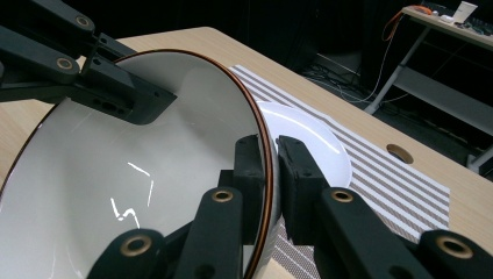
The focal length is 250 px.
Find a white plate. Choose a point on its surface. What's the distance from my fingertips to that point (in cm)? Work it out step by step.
Where the fingertips would meet: at (266, 154), depth ~ 11.2 cm
White plate: at (292, 123), depth ~ 41.2 cm
Forward = object depth - fingertip depth = 41.2 - 11.2 = 30.0 cm
Right of the fingertips ~ 6.7 cm
Down from the fingertips ~ -3.2 cm
Straight-line distance = sqrt(forward**2 + right**2 + down**2) = sqrt(30.0**2 + 6.7**2 + (-3.2)**2) = 30.9 cm
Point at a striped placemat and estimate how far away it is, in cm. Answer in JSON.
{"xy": [405, 195], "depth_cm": 36.8}
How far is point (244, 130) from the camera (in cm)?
11.1
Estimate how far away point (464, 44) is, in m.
1.535
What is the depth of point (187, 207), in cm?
14.3
